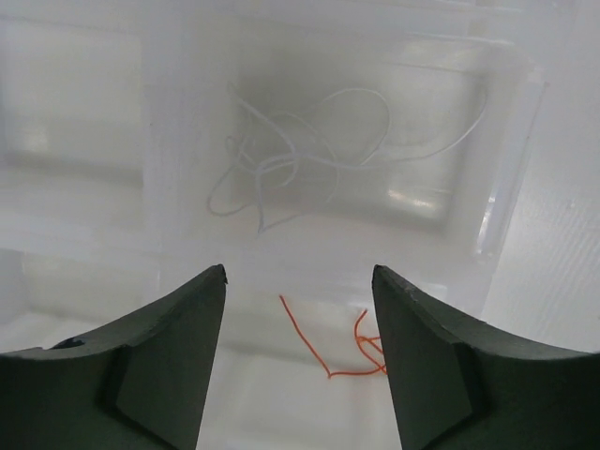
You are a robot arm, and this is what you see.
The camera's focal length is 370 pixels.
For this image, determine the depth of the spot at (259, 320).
27.4 cm.
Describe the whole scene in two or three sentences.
A gripper with two dark fingers points down at some whitish, translucent plastic containers on a pale surface. A thin white string lies loosely tangled in one container, and an orange-red string lies below it, between the fingers.
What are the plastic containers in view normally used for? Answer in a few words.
Holding or sorting small items
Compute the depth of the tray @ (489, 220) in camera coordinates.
22.8 cm.
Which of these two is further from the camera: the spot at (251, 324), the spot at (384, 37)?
The spot at (251, 324).
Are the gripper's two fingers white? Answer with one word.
Black
